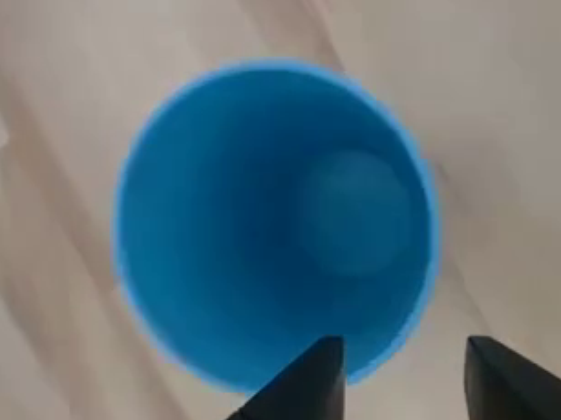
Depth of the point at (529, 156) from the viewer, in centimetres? About 21.5 centimetres
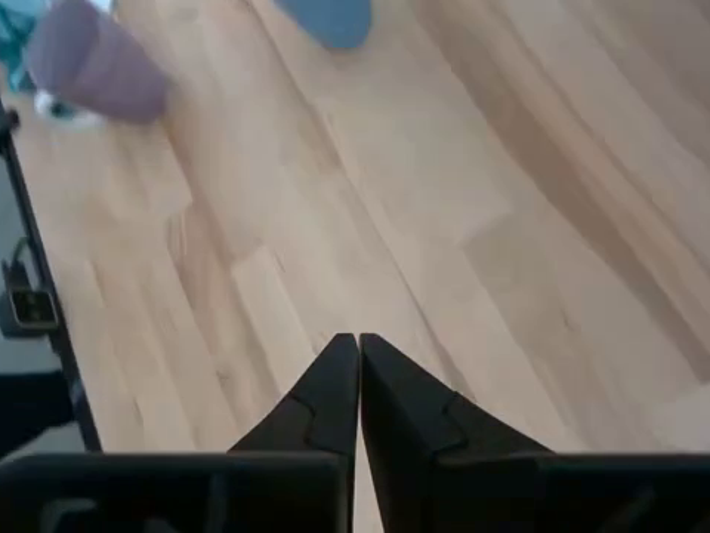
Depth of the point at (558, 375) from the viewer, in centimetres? About 33.0 centimetres
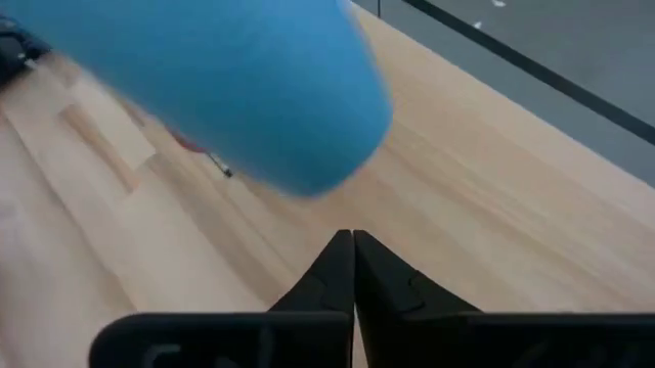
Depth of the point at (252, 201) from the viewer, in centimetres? About 41.9 centimetres
